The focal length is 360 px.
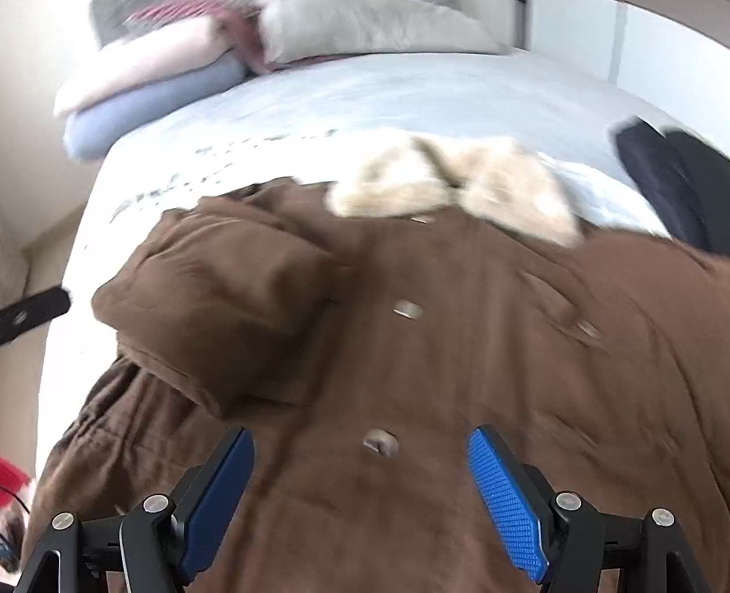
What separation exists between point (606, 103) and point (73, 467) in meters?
1.270

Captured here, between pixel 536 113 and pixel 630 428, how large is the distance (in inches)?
26.54

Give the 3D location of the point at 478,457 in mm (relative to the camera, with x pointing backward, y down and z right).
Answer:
(-100, 50, 36)

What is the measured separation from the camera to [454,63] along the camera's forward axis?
0.924m

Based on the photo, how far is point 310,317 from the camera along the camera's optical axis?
26.9 centimetres

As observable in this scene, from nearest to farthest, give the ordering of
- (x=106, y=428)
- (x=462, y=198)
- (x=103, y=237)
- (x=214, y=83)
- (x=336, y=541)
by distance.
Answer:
(x=336, y=541)
(x=106, y=428)
(x=462, y=198)
(x=103, y=237)
(x=214, y=83)

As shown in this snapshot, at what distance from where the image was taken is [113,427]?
0.667 ft

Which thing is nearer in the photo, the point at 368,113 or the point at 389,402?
the point at 389,402

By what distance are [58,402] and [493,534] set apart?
14.98 inches

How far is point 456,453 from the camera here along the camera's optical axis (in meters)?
0.186

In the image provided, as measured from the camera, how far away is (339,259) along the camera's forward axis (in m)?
0.315

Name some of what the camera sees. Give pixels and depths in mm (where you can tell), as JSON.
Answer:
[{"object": "dark garment", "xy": [710, 190]}, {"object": "cream fur collar", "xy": [453, 185], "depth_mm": 361}, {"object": "large brown coat", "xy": [419, 369], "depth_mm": 233}]

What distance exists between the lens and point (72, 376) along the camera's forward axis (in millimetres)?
262

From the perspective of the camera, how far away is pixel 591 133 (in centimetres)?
56.5

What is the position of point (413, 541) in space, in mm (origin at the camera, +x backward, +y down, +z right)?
(-151, 124, 26)

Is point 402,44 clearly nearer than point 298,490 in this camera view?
No

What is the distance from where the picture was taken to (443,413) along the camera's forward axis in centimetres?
20.8

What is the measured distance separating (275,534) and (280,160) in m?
0.485
